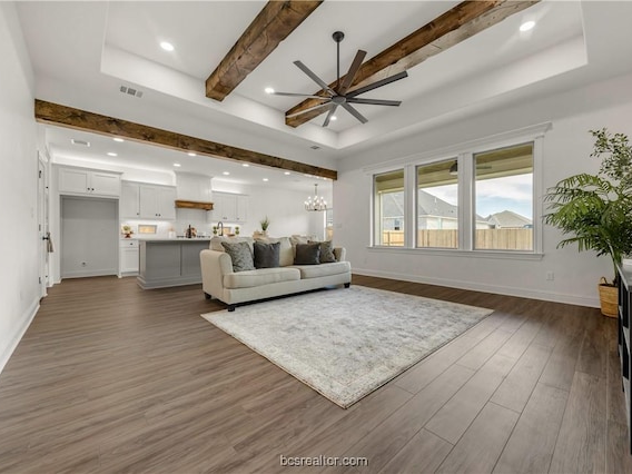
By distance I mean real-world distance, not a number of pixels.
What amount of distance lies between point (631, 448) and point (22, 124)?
5.16 m

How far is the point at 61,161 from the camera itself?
21.2 feet

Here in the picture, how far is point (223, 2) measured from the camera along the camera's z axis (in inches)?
108

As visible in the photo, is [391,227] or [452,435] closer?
[452,435]

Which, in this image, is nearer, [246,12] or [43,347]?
[43,347]

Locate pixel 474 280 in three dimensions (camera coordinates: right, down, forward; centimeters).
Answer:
(269, 74, 458)

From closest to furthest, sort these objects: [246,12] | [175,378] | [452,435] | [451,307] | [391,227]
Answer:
[452,435], [175,378], [246,12], [451,307], [391,227]

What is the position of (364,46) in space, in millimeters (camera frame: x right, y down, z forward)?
(596, -2321, 3344)

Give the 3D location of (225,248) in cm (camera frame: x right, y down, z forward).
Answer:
(-124, 16, 384)

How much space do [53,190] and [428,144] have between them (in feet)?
24.7

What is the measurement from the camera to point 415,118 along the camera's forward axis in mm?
4720

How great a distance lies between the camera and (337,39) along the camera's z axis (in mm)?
3178

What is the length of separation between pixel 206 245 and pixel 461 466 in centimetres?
553

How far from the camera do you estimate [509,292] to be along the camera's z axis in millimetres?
4180

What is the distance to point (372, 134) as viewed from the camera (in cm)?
550

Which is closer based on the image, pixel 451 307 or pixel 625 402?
pixel 625 402

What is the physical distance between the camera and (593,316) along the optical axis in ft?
10.1

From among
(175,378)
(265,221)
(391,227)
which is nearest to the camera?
(175,378)

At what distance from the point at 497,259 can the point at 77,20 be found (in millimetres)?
5928

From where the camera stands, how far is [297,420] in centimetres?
145

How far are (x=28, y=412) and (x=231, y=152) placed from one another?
442 centimetres

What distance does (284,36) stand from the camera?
282cm

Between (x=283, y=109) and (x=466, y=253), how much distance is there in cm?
416
